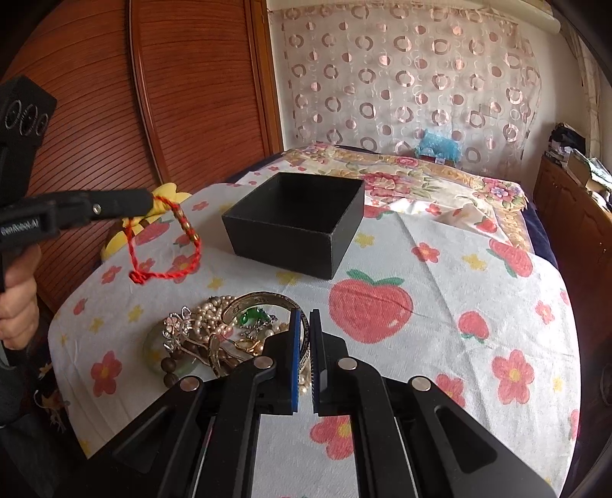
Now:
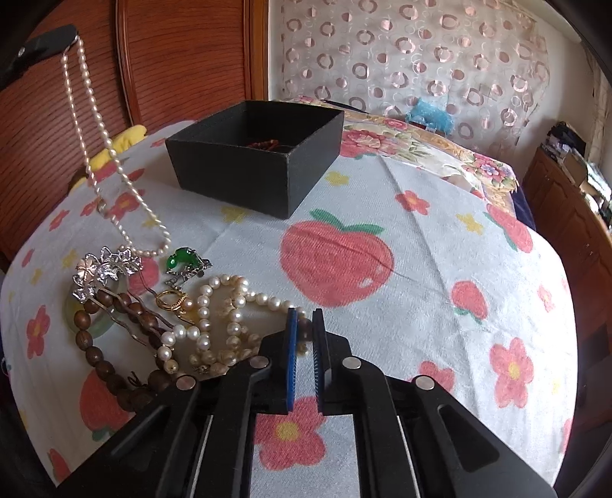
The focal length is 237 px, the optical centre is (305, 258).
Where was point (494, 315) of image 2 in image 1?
[494, 335]
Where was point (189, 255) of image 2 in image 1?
[258, 312]
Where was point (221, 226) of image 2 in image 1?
[278, 288]
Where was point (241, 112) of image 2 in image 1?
[277, 184]
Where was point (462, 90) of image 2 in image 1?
[463, 114]
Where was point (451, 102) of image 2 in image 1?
[456, 128]
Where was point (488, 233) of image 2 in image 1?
[490, 267]
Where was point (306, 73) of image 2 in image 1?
[317, 118]
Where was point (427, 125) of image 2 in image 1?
[436, 157]
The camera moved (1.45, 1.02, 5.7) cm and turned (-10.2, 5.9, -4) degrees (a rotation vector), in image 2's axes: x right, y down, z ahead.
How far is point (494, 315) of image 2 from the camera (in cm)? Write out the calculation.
Match in image 1: (494, 335)
Lens distortion: too large to triangulate
Estimated depth ≈ 12.9 cm
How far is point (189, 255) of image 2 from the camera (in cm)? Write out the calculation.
Match in image 1: (258, 312)
Lens distortion: too large to triangulate
Estimated depth ≈ 14.6 cm
